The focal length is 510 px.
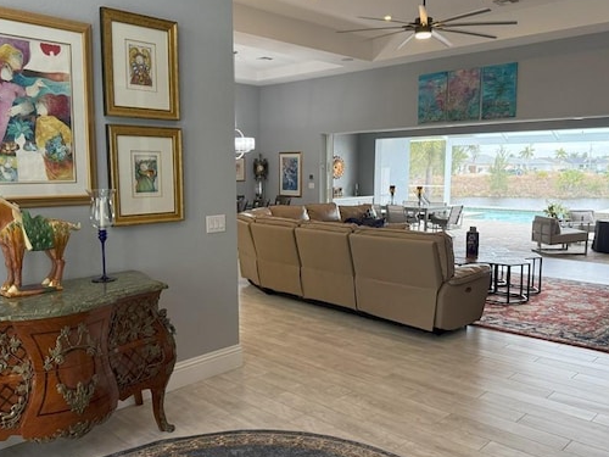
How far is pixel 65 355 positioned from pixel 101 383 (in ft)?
0.89

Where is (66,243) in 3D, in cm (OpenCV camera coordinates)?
(-132, 8, 281)

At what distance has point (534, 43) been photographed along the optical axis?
321 inches

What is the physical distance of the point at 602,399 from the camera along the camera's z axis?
11.9ft

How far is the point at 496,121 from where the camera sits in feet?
28.7

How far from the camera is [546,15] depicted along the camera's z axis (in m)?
7.59

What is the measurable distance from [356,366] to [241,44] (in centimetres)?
584

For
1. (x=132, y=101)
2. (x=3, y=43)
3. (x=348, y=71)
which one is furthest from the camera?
(x=348, y=71)

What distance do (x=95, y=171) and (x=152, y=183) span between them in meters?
0.39

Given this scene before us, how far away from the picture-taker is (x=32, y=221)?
2648mm

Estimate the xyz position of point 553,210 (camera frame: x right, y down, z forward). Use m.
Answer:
(5.08, -0.37, 10.55)

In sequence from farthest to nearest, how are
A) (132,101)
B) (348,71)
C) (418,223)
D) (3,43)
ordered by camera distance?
1. (418,223)
2. (348,71)
3. (132,101)
4. (3,43)

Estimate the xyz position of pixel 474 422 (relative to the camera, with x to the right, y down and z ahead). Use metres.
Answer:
(1.08, 1.24, 3.27)

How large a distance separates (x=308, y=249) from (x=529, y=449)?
3.29 metres

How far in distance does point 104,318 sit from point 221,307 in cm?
139

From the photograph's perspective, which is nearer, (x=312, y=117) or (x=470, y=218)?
(x=312, y=117)

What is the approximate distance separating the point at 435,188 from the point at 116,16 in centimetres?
1423

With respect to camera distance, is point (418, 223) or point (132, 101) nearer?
point (132, 101)

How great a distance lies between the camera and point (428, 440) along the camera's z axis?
9.95 ft

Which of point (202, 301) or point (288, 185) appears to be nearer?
point (202, 301)

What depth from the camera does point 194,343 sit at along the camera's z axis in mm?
3844

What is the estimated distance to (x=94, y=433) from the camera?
3107 mm

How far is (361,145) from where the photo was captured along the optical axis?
47.7 feet
